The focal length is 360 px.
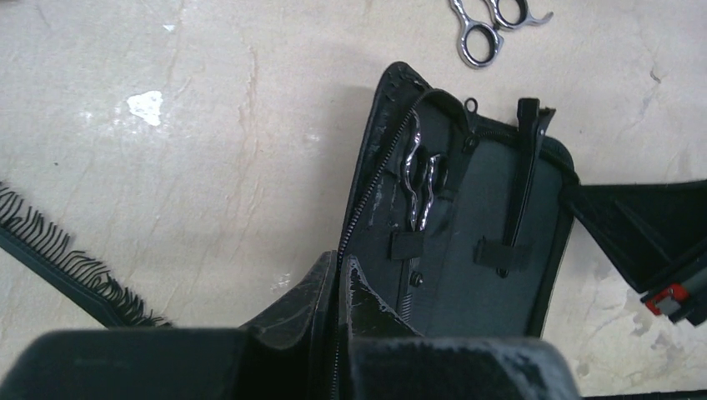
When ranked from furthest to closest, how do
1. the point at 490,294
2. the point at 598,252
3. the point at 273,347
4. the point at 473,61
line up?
the point at 598,252, the point at 490,294, the point at 473,61, the point at 273,347

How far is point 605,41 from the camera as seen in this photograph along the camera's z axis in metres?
0.249

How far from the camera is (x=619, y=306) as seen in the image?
0.931 ft

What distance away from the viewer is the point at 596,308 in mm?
278

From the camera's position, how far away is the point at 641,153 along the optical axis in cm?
27.0

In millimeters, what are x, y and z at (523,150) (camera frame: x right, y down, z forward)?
(105, -34, 227)

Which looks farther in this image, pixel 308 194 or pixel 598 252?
pixel 598 252

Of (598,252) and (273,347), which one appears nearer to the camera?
(273,347)

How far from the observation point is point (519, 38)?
0.232 metres

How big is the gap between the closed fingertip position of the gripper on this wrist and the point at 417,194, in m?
0.072

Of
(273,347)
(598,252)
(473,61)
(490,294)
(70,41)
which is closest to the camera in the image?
(273,347)

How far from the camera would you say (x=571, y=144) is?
0.828 ft

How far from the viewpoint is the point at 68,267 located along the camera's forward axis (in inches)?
7.13

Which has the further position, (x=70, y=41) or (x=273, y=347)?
(x=70, y=41)

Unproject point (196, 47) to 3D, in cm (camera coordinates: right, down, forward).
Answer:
(-8.5, -8.1, 18.5)

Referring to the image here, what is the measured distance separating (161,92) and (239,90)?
0.039 metres

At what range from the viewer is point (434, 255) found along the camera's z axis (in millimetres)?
221

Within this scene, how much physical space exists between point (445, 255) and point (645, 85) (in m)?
0.202

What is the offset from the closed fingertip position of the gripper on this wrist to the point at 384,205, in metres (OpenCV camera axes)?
(0.021, -0.023, 0.038)

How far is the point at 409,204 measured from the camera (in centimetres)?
19.8

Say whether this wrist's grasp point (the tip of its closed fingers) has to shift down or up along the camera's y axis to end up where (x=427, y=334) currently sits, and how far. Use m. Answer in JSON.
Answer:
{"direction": "down", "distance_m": 0.061}

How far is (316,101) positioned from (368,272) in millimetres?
100

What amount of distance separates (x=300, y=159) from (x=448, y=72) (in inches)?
4.21

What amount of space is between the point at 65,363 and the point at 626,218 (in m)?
0.257

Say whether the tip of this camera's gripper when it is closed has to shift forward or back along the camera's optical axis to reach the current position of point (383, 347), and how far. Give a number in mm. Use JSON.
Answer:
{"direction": "back", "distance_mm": 116}

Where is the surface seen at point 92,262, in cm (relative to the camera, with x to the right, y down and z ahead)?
(-13.8, 3.1, 18.4)

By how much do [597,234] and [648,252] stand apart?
0.091 ft
